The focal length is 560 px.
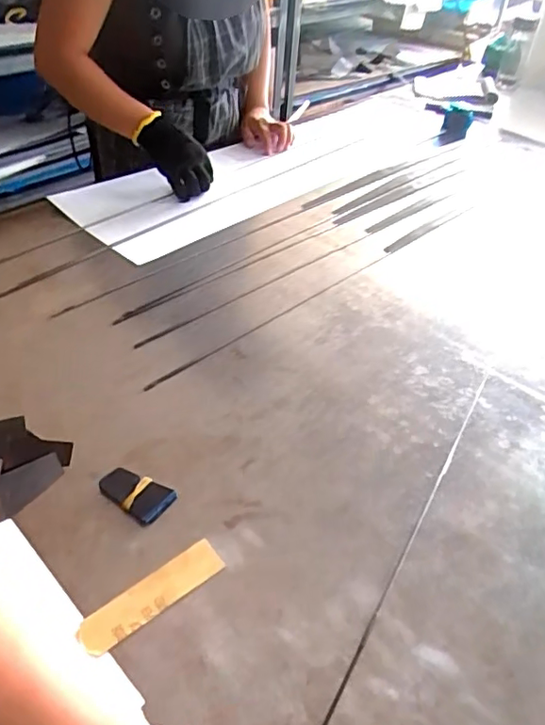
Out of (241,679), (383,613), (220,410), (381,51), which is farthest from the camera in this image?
(381,51)

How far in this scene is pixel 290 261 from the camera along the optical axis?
0.85 meters

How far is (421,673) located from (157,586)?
0.720 ft

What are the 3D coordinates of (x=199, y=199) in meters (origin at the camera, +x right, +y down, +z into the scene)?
(-0.124, -0.279, 0.955)

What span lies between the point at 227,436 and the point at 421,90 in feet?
4.09

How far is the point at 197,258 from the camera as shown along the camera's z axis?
2.775ft

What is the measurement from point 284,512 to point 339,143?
2.890 ft

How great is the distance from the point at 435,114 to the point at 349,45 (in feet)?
4.03

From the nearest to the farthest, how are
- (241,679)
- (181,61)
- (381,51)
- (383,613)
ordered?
(241,679), (383,613), (181,61), (381,51)

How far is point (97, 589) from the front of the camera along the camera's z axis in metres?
0.46

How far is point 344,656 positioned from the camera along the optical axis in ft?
1.43

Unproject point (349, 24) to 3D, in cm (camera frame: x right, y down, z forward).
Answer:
(30.1, -132.4, 219.8)

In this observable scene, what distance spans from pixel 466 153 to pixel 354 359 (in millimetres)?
730

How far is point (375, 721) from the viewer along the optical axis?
40.3 cm

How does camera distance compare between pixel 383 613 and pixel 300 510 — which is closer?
pixel 383 613

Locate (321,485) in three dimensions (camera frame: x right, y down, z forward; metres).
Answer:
(0.048, 0.122, 0.553)

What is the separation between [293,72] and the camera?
6.325ft

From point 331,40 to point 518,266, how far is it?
5.510 feet

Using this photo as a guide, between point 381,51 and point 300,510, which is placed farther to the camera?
point 381,51

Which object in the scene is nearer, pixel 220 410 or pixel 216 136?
pixel 220 410

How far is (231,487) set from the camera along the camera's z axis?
0.55m

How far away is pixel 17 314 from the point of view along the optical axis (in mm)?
735

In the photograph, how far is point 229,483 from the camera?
548mm
